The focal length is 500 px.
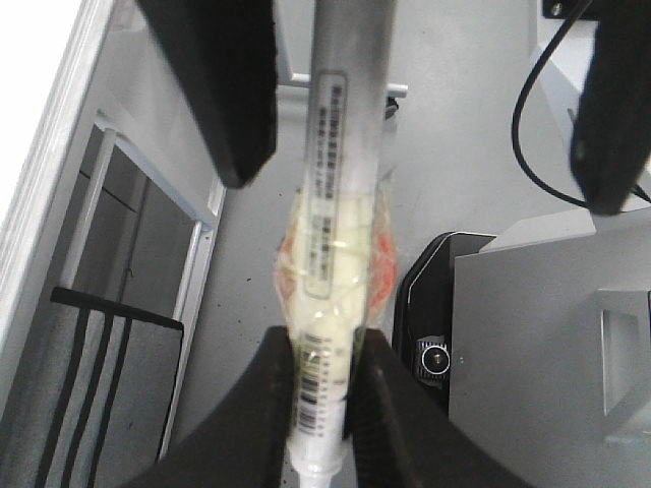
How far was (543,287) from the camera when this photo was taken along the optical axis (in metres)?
0.63

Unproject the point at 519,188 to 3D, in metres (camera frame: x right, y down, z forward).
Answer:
(0.449, -0.082, 1.171)

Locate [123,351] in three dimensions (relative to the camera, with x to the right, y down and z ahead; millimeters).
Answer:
(-190, 120, 475)

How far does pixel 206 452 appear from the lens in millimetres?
67

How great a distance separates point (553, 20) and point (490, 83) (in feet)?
2.94

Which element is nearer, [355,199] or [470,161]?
[355,199]

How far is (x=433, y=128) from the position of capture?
4.003 ft

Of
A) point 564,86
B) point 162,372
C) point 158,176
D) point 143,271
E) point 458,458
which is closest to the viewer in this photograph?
point 458,458

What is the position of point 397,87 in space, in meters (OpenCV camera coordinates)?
(0.165, -0.315, 1.164)

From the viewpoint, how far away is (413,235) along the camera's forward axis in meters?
1.14

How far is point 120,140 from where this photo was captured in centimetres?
43.9

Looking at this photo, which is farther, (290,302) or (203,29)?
(290,302)

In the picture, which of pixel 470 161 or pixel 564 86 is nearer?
pixel 564 86

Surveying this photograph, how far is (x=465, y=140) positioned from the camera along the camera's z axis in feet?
3.97

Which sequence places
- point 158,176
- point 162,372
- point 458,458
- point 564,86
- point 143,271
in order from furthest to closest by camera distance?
point 143,271, point 162,372, point 158,176, point 564,86, point 458,458

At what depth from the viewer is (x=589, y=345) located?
538 mm

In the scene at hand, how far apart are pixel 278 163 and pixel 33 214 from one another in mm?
916

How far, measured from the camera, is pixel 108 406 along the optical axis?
45.9cm

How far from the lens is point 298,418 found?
4.36 inches

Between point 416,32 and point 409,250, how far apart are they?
1.906ft

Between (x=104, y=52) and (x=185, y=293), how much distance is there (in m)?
0.40

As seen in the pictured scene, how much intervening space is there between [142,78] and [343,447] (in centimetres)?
43.5

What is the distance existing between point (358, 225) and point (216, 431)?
46 millimetres
